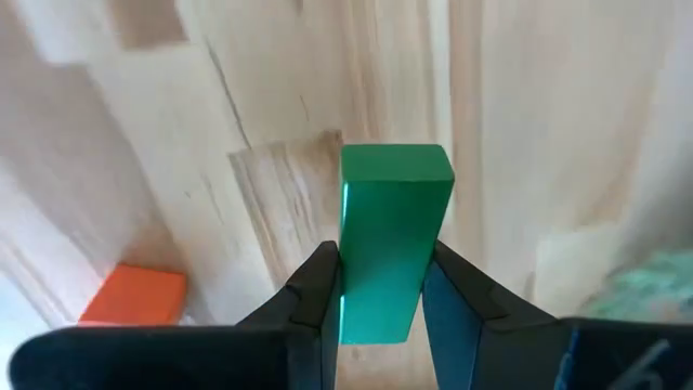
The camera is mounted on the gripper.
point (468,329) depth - 6.8 cm
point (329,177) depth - 14.4 cm
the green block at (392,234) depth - 8.6 cm
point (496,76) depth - 13.6 cm
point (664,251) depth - 19.9 cm
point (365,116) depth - 13.5 cm
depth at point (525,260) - 18.3 cm
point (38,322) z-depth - 15.2 cm
